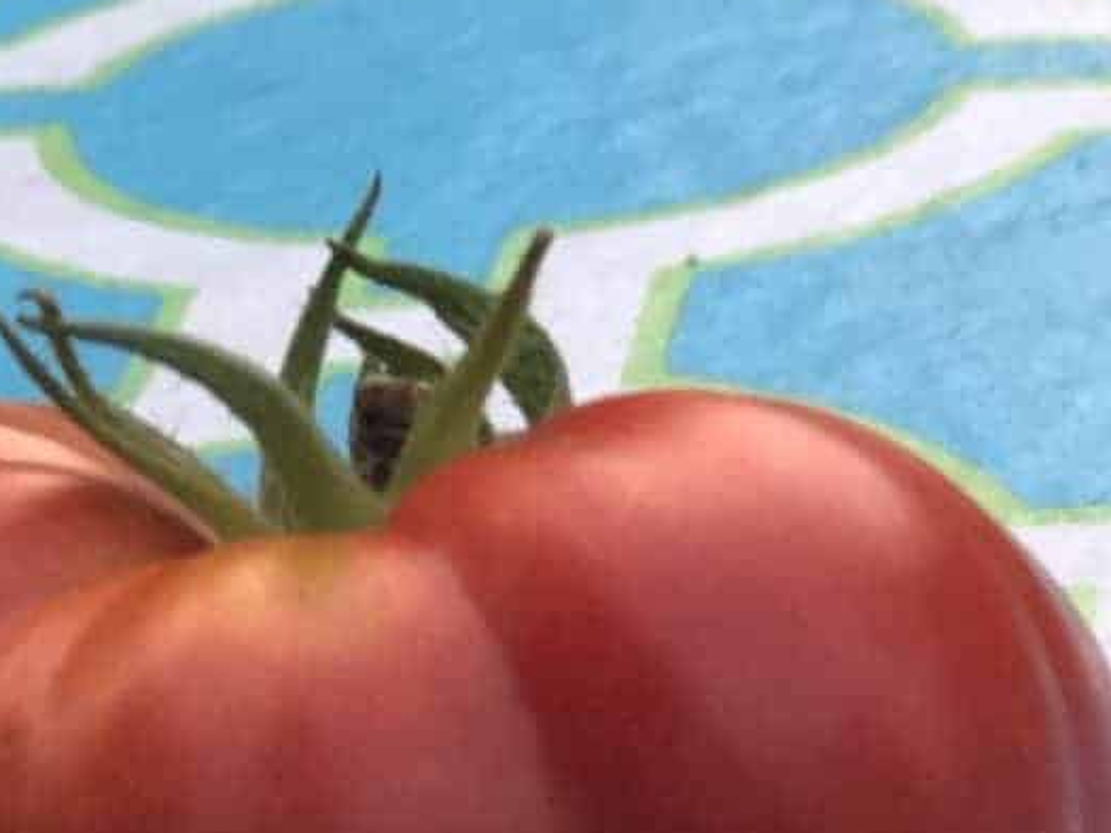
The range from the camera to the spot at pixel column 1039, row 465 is 56.9cm.
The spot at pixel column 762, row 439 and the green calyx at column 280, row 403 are 3.2cm apart.
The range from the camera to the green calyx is 40.1cm.
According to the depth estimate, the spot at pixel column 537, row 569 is 39.2cm from the camera.
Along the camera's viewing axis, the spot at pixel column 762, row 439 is 40.3cm out.
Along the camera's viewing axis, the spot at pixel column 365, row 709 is 38.9cm out.
